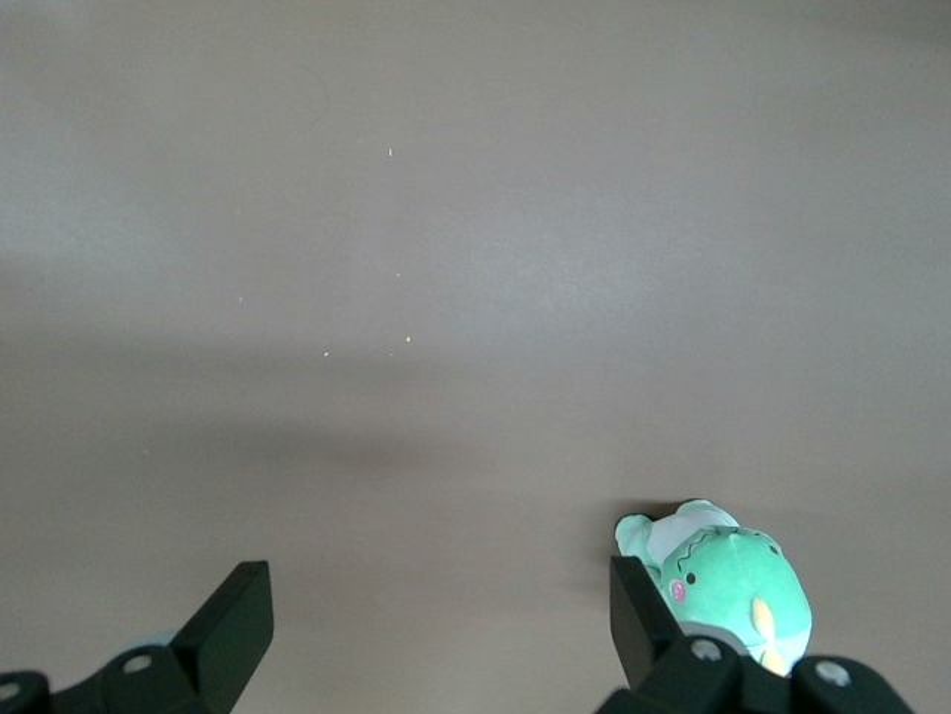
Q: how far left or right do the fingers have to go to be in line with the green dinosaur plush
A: From here, 19.3 centimetres right.
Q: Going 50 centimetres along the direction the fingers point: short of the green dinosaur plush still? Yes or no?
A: No.
